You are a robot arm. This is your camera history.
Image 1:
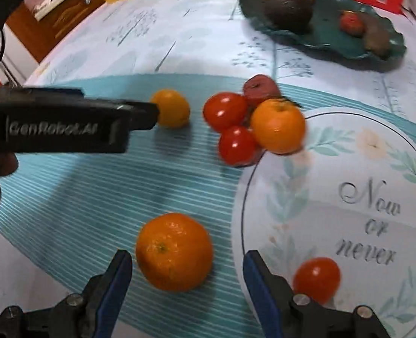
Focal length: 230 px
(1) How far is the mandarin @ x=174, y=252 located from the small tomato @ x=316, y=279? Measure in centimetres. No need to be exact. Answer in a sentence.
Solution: The real-world distance between the mandarin @ x=174, y=252 and the small tomato @ x=316, y=279 is approximately 8 cm.
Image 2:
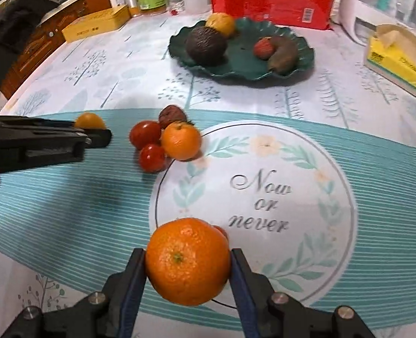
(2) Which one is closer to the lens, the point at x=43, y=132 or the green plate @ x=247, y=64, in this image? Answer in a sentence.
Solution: Between the green plate @ x=247, y=64 and the point at x=43, y=132, the nearer to the camera turns out to be the point at x=43, y=132.
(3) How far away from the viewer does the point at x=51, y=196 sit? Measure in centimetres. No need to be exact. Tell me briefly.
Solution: The point at x=51, y=196 is at a depth of 22 cm.
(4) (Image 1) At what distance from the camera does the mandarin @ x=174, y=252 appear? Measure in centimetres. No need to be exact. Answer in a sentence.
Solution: The mandarin @ x=174, y=252 has a depth from the camera of 11 cm.
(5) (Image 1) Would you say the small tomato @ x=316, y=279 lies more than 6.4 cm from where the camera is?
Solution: Yes
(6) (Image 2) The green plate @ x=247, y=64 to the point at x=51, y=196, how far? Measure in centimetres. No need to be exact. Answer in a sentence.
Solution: The distance separating the green plate @ x=247, y=64 and the point at x=51, y=196 is roughly 32 cm.
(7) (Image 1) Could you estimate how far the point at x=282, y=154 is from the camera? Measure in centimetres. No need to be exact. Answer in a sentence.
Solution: Measured from the camera, the point at x=282, y=154 is 17 cm away.
